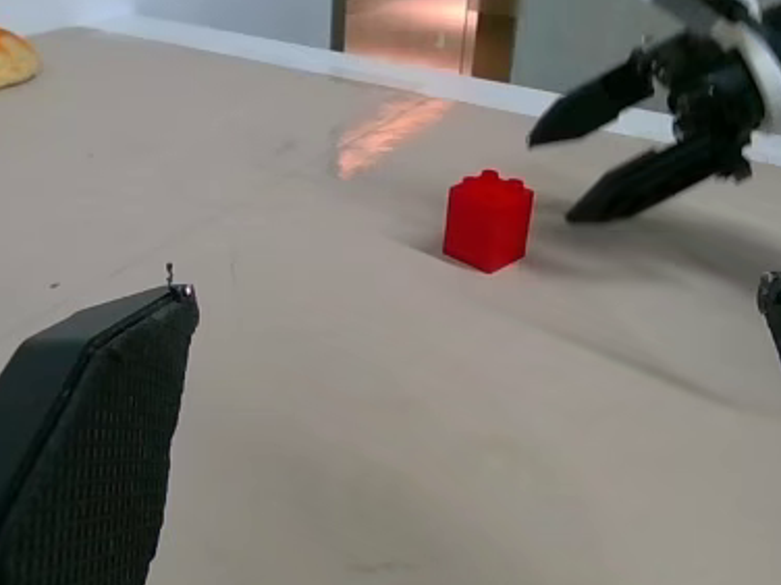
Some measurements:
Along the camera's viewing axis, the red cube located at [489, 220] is 400 mm out.
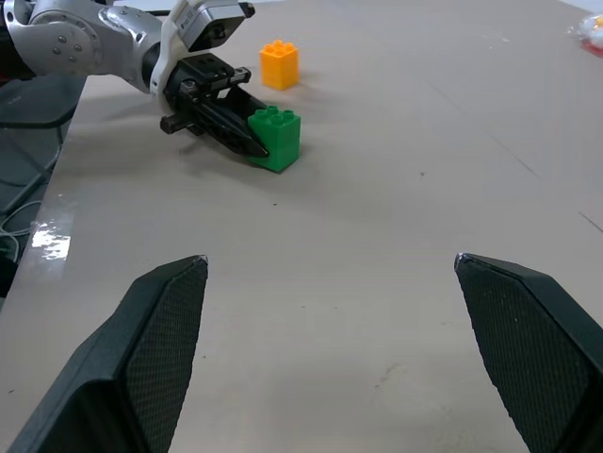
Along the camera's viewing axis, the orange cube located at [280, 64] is 387 mm out.
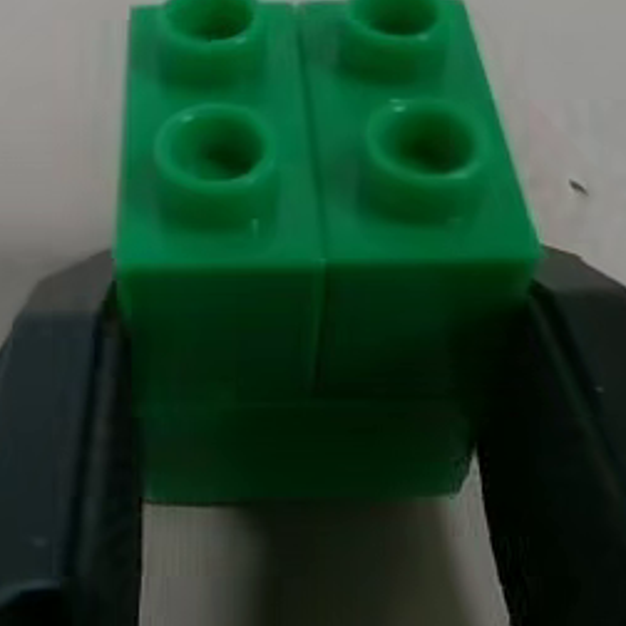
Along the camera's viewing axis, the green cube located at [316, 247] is 74 mm out.
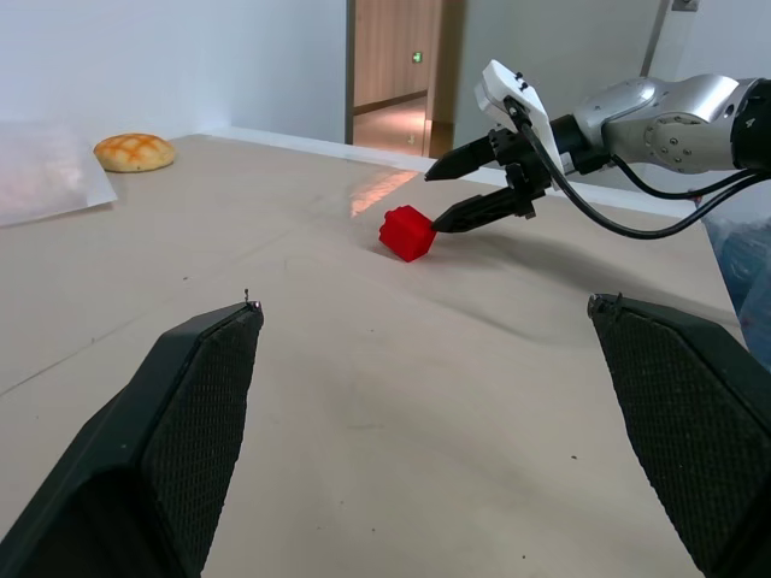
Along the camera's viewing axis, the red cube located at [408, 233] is 413 mm out.
